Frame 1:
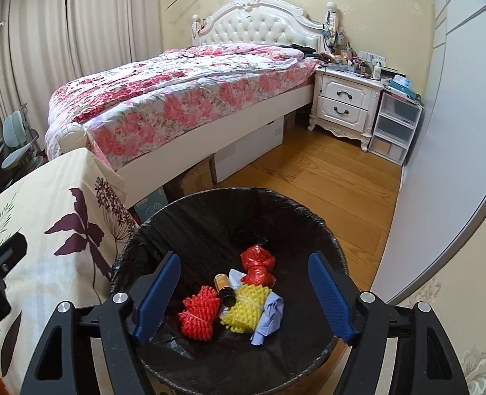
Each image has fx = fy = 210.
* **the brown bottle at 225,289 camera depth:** 277 mm
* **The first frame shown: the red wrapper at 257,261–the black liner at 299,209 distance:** 108 mm
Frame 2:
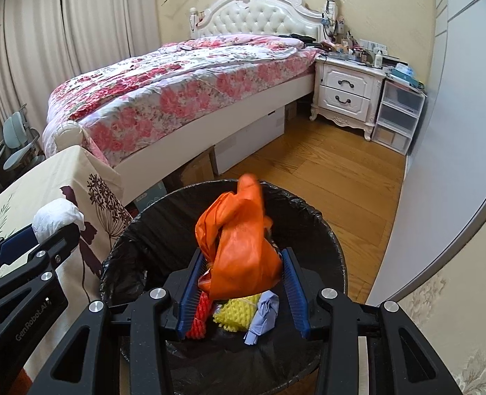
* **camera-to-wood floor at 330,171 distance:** 1206 mm
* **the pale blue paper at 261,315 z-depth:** 232 mm
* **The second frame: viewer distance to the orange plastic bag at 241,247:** 99 mm
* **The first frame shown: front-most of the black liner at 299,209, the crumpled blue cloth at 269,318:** The crumpled blue cloth
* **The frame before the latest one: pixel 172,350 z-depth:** 193 mm
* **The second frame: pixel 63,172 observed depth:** 250 mm
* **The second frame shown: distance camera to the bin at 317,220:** 244 mm
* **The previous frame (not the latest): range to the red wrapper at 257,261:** 324 mm
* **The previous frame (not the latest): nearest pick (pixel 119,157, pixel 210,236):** Pixel 210,236
